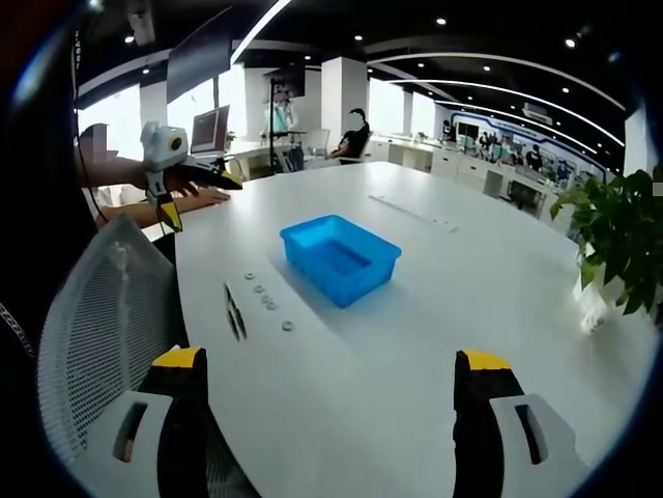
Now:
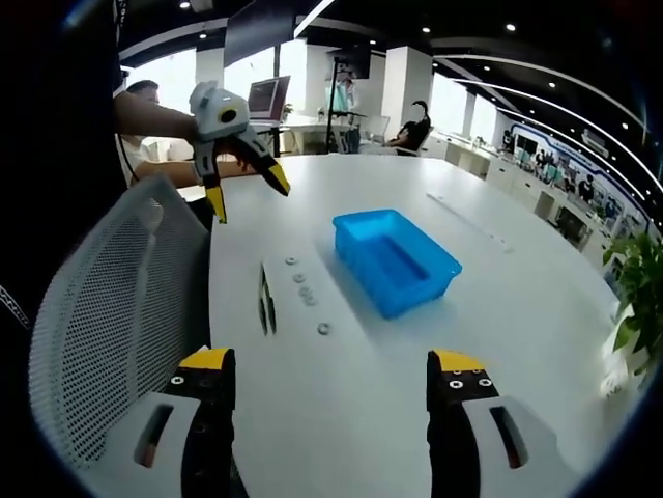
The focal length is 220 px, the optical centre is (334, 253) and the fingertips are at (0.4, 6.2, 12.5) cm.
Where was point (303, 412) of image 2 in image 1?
[281, 399]
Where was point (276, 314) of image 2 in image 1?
[244, 322]
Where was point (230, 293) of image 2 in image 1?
[201, 312]
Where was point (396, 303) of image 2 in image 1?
[346, 293]
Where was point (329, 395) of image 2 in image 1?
[302, 381]
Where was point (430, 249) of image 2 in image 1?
[371, 242]
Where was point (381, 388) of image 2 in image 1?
[347, 368]
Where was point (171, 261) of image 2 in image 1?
[145, 295]
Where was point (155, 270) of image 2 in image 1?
[133, 304]
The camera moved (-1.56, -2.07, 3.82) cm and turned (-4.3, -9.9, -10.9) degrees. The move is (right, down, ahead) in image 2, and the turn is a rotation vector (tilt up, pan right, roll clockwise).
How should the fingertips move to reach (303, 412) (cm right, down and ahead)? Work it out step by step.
In image 1: (281, 399)
Lens distortion: too large to triangulate
Estimated depth: about 15.8 cm
Right of the camera: about -2.8 cm
Down from the camera: about 14.2 cm
From the fingertips = (right, down, depth) - fingertips = (-2.8, 14.2, 15.8) - (0.4, 6.2, 12.5) = (-3.2, 8.0, 3.3) cm
Between the fingers? no
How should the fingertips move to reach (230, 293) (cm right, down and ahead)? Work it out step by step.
In image 1: (201, 312)
Lens distortion: too large to triangulate
Estimated depth: about 26.1 cm
Right of the camera: about -13.6 cm
Down from the camera: about 5.1 cm
From the fingertips = (right, down, depth) - fingertips = (-13.6, 5.1, 26.1) - (0.4, 6.2, 12.5) = (-14.0, -1.1, 13.6) cm
Between the fingers? no
